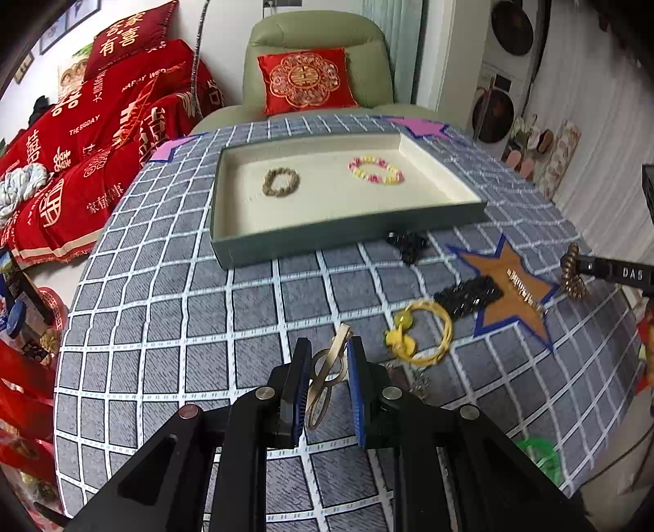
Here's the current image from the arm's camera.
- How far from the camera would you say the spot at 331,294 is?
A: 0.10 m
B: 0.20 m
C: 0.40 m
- B
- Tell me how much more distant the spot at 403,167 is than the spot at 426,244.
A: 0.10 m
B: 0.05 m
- A
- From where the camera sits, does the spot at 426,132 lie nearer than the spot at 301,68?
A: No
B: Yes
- B
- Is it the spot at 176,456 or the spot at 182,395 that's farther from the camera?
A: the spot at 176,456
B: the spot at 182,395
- B
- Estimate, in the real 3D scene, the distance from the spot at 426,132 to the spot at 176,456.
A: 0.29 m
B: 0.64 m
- B
